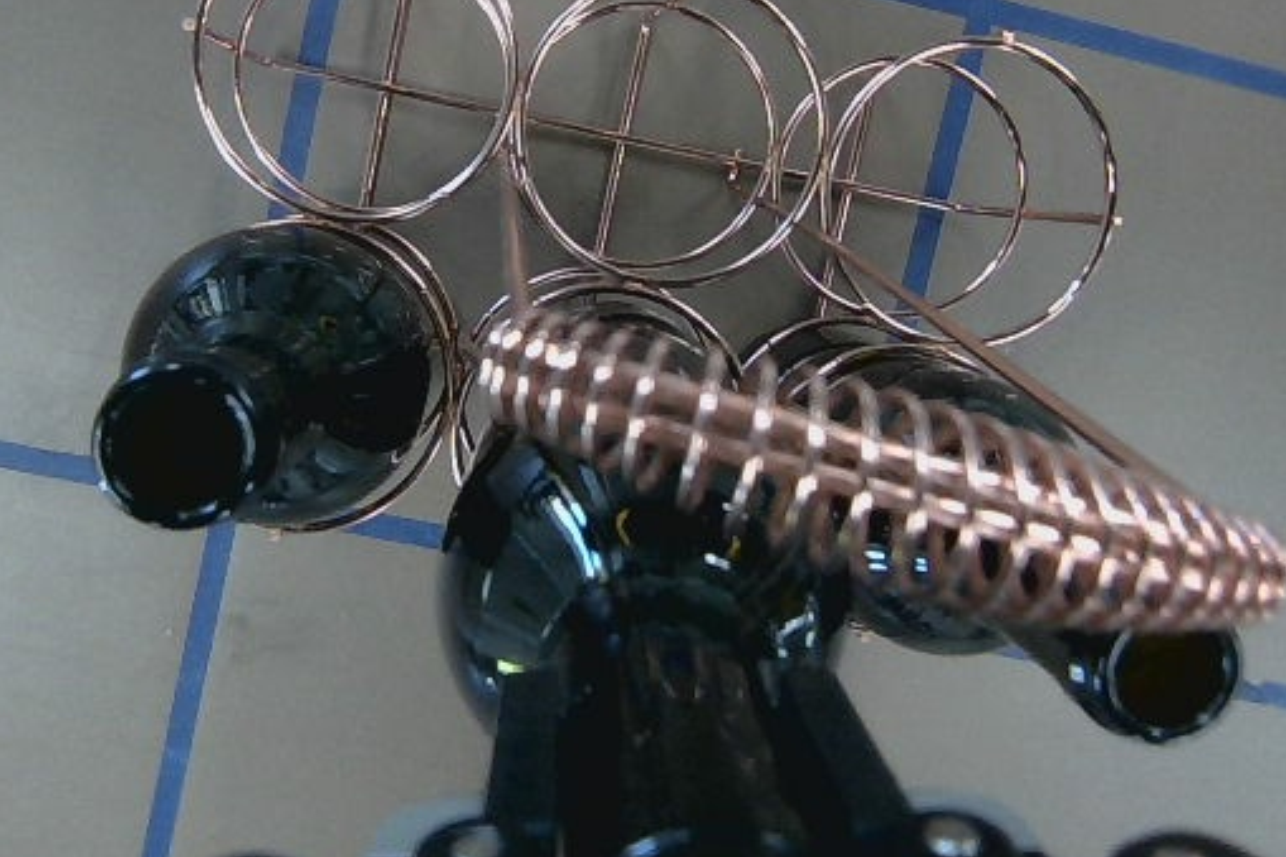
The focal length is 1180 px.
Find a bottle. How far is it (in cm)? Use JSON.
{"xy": [284, 382], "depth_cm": 20.9}
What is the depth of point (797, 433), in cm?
11.8
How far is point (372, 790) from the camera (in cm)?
46.2
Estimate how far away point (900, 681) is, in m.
0.476
